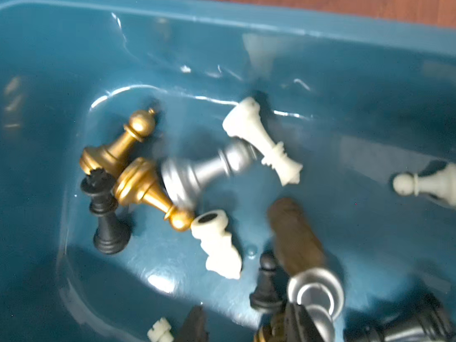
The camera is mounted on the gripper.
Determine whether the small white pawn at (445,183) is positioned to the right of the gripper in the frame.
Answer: yes
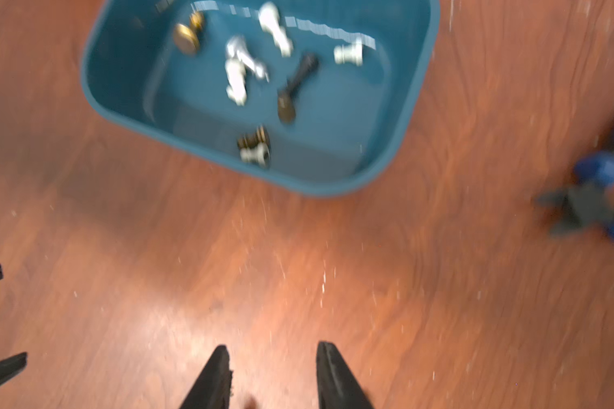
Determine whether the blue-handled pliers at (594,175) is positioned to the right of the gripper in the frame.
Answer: yes
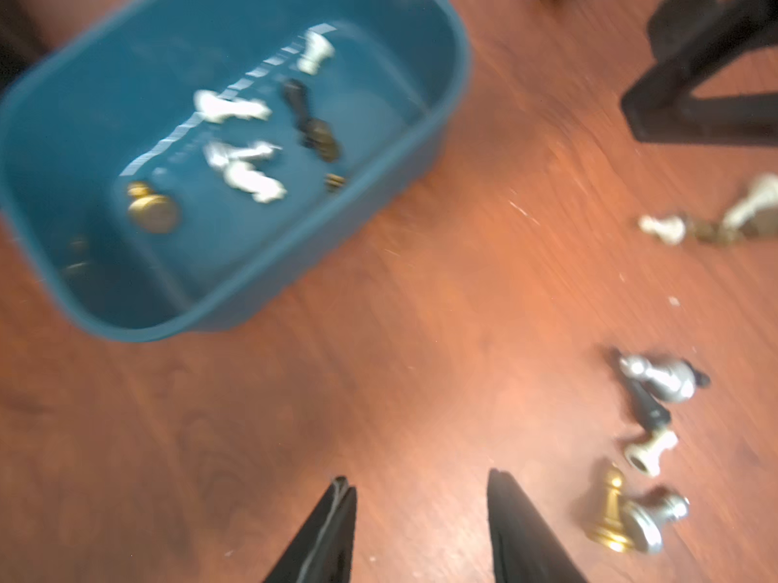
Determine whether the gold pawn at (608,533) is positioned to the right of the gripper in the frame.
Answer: yes
